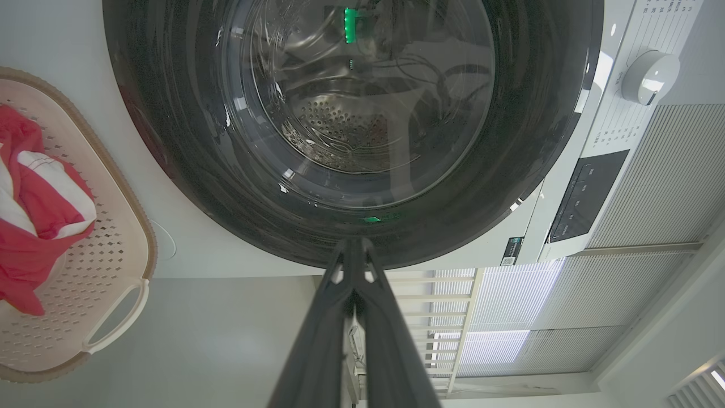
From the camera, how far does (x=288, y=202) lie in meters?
0.410

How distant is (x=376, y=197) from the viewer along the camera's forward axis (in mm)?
418

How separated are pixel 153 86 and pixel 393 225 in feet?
1.133

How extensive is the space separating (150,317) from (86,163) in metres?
0.390

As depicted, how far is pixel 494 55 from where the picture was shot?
291 millimetres

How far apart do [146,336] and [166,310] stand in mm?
70

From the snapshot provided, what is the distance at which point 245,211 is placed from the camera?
0.393 m

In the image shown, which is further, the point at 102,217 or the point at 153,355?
the point at 153,355

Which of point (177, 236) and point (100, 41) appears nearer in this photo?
point (100, 41)

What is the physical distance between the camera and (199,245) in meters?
0.452

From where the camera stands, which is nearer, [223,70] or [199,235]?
[223,70]

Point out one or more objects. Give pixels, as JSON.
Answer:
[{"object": "perforated steel drum", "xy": [339, 122]}, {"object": "round knob", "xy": [649, 76]}, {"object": "dark control panel", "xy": [587, 195]}]

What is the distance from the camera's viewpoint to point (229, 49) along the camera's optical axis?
0.311 m

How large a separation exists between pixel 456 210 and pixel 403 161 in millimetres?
103

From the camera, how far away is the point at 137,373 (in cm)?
55.4

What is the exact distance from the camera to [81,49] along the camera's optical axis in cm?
31.6

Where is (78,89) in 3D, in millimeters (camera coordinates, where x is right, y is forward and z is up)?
(-378, 341, 168)

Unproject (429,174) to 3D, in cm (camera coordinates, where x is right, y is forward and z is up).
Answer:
(9.3, 38.8, 5.9)
